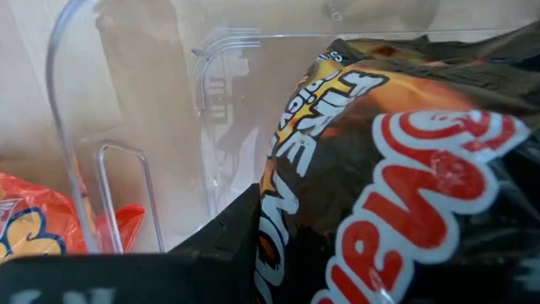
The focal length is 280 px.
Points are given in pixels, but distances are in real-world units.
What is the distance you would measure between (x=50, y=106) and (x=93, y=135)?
30 millimetres

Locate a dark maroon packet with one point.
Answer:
(397, 169)

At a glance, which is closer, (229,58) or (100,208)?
(229,58)

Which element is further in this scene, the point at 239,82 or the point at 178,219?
the point at 178,219

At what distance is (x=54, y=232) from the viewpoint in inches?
5.38

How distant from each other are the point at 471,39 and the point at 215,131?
0.162 metres

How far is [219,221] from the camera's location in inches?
2.90

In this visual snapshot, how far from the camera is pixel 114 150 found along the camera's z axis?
0.180 metres

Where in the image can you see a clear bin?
[71,126]

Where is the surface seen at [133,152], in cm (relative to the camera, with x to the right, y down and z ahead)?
(-8.9, 0.0, 18.1)

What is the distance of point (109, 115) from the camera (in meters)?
0.173

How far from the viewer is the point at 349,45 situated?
0.158 metres

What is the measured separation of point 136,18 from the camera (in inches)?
6.15

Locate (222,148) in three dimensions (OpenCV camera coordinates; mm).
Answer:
(-31, -3, 181)

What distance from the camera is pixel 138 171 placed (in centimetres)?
18.5

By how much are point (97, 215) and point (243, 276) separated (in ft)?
0.559

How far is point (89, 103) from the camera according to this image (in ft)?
0.559

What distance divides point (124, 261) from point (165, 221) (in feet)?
0.576
